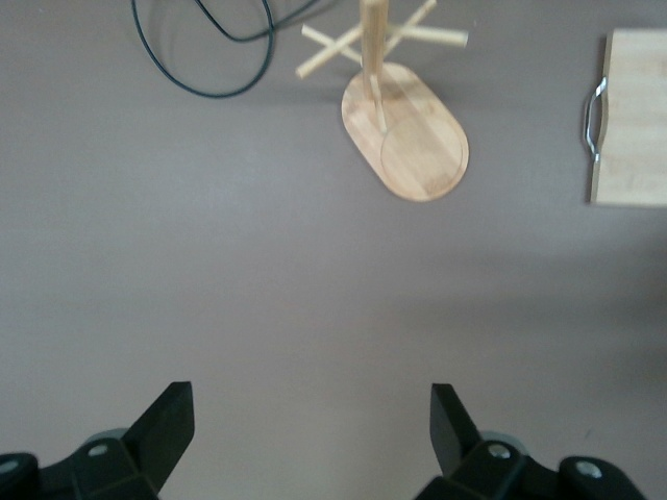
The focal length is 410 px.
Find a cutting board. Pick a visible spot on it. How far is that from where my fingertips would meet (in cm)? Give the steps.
Where the fingertips would meet: pixel (311, 407), depth: about 16.4 cm
Cutting board: pixel (631, 166), depth: about 57.2 cm
Forward = object depth - fingertip depth = 57.2 - 16.4 = 40.8 cm
Right of the fingertips: about 43.1 cm
Down from the fingertips: about -18.9 cm
Straight-line distance = sqrt(forward^2 + right^2 + down^2) = sqrt(40.8^2 + 43.1^2 + (-18.9)^2) = 62.3 cm
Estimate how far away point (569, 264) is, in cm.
60.7
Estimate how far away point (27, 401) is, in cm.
69.5
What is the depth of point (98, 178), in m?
0.647
